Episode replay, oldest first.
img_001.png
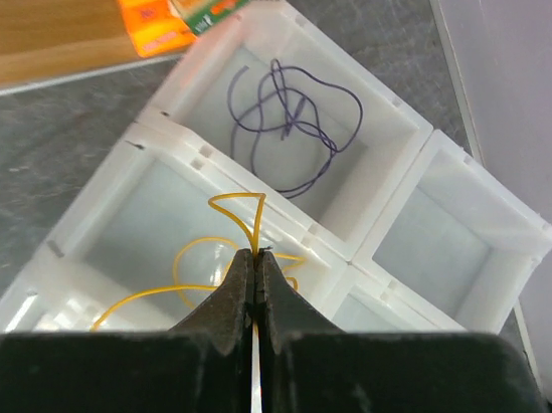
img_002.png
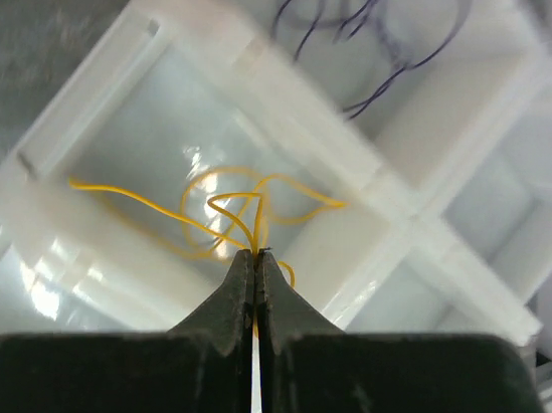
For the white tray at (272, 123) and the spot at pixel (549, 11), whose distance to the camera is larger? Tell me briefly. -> I'd go with the spot at pixel (549, 11).
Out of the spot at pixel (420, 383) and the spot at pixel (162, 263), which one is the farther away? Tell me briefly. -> The spot at pixel (162, 263) is deeper.
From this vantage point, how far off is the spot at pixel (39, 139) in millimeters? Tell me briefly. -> Roughly 188 millimetres from the viewpoint.
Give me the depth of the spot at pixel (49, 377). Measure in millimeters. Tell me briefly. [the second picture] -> That's 31 millimetres.
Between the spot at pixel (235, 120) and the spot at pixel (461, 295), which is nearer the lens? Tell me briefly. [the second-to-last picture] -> The spot at pixel (235, 120) is closer to the camera.
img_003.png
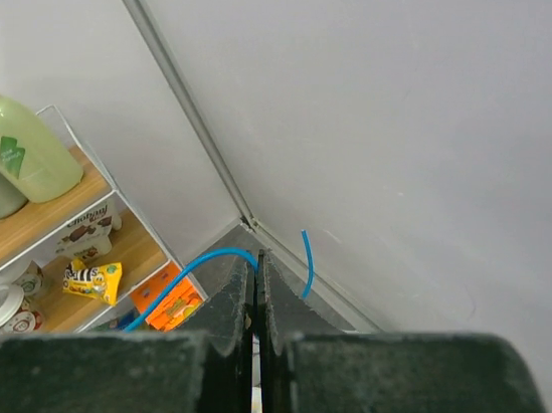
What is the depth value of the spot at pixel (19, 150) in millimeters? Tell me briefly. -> Its depth is about 470 millimetres.
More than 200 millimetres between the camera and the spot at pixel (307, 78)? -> yes
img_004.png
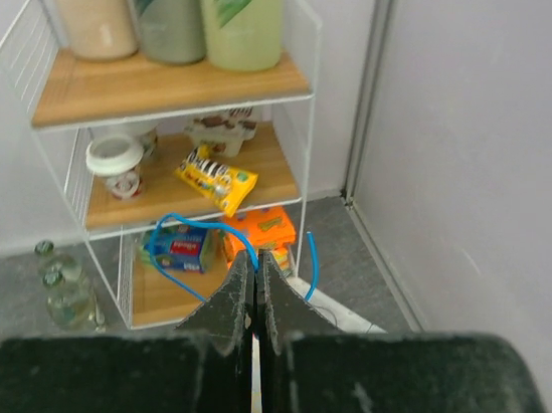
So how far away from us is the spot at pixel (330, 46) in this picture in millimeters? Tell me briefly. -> Roughly 703 millimetres.
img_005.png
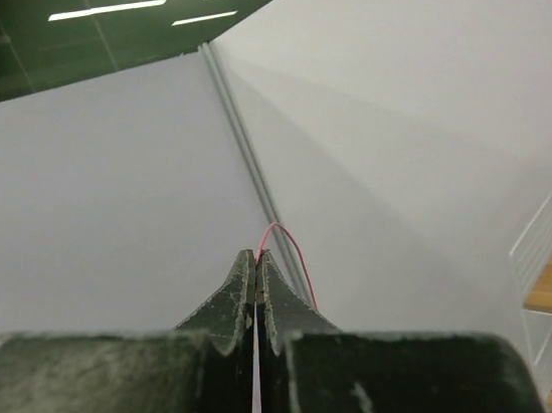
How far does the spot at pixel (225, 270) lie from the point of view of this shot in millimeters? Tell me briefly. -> I'd estimate 1043 millimetres.
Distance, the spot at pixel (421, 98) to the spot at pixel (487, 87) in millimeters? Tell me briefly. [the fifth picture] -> I'd say 110 millimetres.
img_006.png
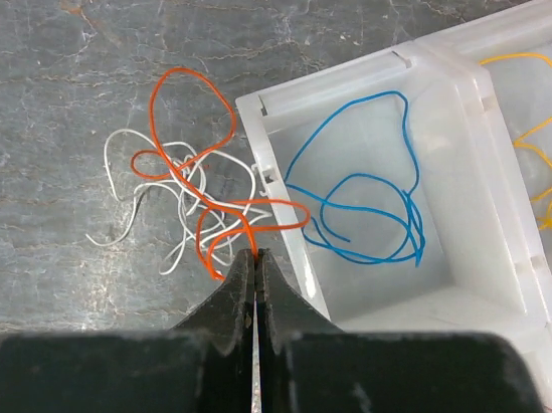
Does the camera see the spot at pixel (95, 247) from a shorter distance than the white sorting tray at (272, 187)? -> no
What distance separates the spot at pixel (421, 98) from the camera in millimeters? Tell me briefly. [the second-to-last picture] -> The depth is 724 millimetres.
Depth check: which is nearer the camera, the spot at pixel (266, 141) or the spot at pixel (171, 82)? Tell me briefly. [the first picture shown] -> The spot at pixel (171, 82).
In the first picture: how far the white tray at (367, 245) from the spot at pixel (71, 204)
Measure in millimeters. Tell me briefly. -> About 210 millimetres apart.
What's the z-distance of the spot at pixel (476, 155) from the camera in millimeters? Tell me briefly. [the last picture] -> 212 millimetres, roughly.
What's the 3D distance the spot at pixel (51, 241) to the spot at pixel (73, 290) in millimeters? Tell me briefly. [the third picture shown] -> Roughly 120 millimetres in a straight line.
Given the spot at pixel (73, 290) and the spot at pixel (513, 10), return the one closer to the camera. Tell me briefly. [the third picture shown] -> The nearer one is the spot at pixel (513, 10).
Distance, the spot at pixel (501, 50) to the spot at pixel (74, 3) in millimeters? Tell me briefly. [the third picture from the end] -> approx 488 millimetres
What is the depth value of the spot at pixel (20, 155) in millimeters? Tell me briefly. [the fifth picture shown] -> I'd say 726 millimetres.
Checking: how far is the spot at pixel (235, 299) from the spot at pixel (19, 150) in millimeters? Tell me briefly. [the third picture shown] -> About 490 millimetres apart.
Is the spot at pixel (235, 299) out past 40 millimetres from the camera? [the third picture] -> yes
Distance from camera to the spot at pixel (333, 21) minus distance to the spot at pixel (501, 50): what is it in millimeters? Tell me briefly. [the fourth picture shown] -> The spot at pixel (333, 21) sits 211 millimetres further back.
